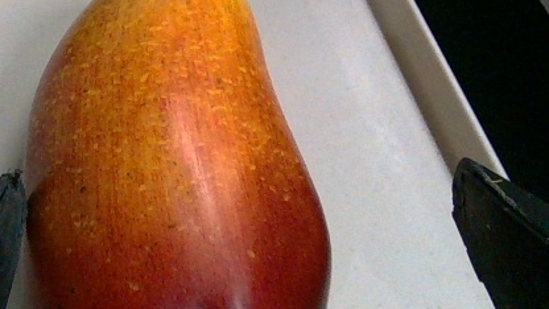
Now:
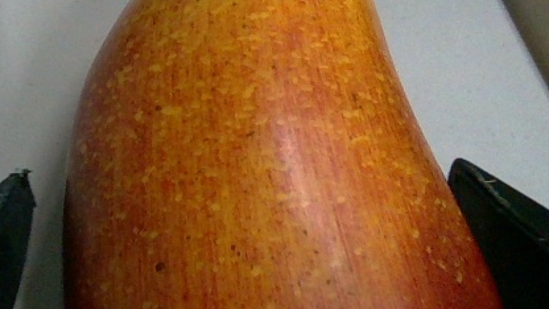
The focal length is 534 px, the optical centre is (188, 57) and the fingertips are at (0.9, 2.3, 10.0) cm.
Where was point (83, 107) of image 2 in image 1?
[38, 96]
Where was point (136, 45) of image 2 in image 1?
[73, 51]
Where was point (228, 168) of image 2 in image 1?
[128, 125]
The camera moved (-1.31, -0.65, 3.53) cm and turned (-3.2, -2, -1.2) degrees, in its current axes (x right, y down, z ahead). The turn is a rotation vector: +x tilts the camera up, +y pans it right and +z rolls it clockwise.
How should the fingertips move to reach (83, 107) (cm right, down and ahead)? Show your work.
Same point in image 1: (38, 96)
Lens distortion: small
Corrected for the turn = (38, 96) rotated by (3.2, 2, 1.2) degrees = (58, 63)
Parallax in y = 63 - 107 = -44 px
Pixels from centre = 63 - 57 = 6 px
Depth = (focal length * move down - pixels from centre * move ahead) / parallax = (534 * (-0.65) - 6 * 3.53) / (-44) = (-347.1 - 21.18) / (-44) = -368.28 / (-44) = 8.4 cm
Right of the camera = (x - centre x) * depth / focal length = (83 - 188) * 8.4 / 534 = -1.7 cm
Down from the camera = (y - centre y) * depth / focal length = (107 - 57) * 8.4 / 534 = 0.8 cm
Offset = (right, down, depth) - fingertips = (-1.7, 0.8, 8.4) - (0.9, 2.3, 10.0) = (-2.6, -1.5, -1.6) cm
Would closing now pinch that exact spot? no
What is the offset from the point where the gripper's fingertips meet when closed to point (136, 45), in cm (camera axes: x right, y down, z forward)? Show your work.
Same point in image 1: (73, 51)
Lens distortion: small
Corrected for the turn = (73, 51) rotated by (3.2, 2, 1.2) degrees = (93, 19)
Parallax in x = 93 - 136 = -43 px
Pixels from centre = 93 - 188 = -95 px
Depth = (focal length * move right - pixels from centre * move ahead) / parallax = (534 * (-1.31) - (-95) * 3.53) / (-43) = (-699.54 - (-335.35)) / (-43) = -364.19 / (-43) = 8.5 cm
Right of the camera = (x - centre x) * depth / focal length = (136 - 188) * 8.5 / 534 = -0.8 cm
Down from the camera = (y - centre y) * depth / focal length = (45 - 57) * 8.5 / 534 = -0.2 cm
Offset = (right, down, depth) - fingertips = (-0.8, -0.2, 8.5) - (0.9, 2.3, 10.0) = (-1.7, -2.5, -1.5) cm
Would closing now pinch that exact spot? no
